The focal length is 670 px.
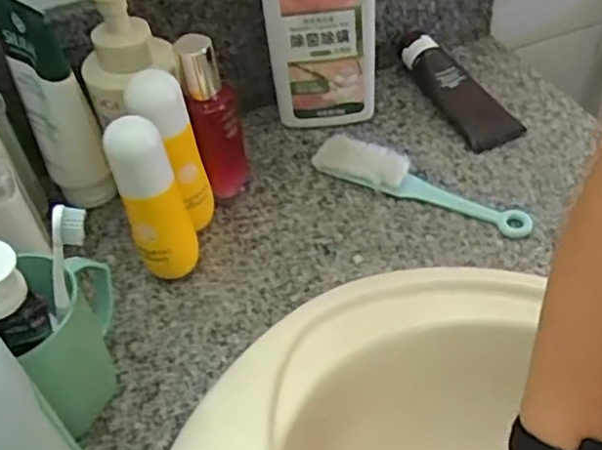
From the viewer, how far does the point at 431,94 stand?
0.687 meters

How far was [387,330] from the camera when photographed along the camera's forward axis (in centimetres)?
50.1

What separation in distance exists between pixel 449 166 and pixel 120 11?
31.5 centimetres

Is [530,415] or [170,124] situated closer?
[530,415]

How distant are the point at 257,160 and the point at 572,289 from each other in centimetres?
36.5

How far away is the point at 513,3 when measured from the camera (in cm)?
75.3

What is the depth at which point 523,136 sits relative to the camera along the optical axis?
25.16 inches

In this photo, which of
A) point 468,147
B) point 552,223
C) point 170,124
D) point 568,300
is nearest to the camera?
point 568,300

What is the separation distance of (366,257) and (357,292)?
4.8 centimetres

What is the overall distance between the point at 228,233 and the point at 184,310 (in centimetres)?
8.6

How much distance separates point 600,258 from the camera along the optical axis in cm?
33.6

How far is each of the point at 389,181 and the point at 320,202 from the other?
0.215 ft

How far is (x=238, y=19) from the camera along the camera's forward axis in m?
0.624

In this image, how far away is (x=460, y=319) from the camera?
50.6 centimetres

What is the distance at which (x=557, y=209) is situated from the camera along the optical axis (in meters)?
0.572

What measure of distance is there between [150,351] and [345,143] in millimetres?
258

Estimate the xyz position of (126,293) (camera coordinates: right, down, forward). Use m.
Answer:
(-0.142, 0.056, 0.550)

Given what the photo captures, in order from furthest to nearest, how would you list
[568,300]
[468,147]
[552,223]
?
1. [468,147]
2. [552,223]
3. [568,300]

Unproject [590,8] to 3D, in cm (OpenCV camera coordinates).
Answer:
(35.9, -26.9, 81.5)

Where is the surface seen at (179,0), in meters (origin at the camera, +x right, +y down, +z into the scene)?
(-0.106, -0.196, 0.591)

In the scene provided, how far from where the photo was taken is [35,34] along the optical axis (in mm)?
485

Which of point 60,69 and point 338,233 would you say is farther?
point 338,233

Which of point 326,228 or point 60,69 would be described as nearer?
point 60,69
